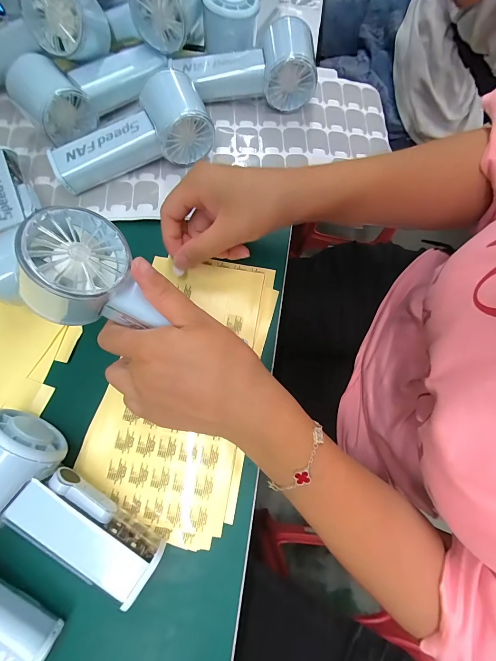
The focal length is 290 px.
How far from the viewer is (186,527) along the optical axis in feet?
0.718

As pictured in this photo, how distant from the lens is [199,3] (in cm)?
29.6

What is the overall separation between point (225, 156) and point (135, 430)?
11.22 inches

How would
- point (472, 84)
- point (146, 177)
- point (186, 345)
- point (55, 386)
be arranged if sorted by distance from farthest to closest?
point (472, 84)
point (146, 177)
point (55, 386)
point (186, 345)

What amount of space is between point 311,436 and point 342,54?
29.45 inches

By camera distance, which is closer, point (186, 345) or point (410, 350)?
point (186, 345)

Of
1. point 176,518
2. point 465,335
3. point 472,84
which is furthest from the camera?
point 472,84

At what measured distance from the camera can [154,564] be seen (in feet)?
0.632

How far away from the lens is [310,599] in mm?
402

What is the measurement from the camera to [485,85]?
51.8 cm

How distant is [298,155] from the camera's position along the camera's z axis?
318 mm

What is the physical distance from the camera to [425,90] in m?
0.537

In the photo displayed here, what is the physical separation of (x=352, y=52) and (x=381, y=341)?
605 millimetres

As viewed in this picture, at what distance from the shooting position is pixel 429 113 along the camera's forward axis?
1.830 feet

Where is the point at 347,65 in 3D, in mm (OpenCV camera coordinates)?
(193, -514, 568)

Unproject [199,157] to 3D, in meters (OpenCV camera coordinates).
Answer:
(-0.050, -0.179, 0.303)

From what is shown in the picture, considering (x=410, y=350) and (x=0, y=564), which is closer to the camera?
(x=0, y=564)

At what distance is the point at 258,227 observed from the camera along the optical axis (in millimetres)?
225

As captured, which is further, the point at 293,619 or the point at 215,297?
the point at 293,619

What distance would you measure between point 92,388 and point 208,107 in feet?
1.072

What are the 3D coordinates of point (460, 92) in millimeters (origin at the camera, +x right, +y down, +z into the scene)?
(380, -426, 525)

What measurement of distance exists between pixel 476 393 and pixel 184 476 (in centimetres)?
21.0

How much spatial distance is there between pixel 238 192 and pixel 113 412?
198mm
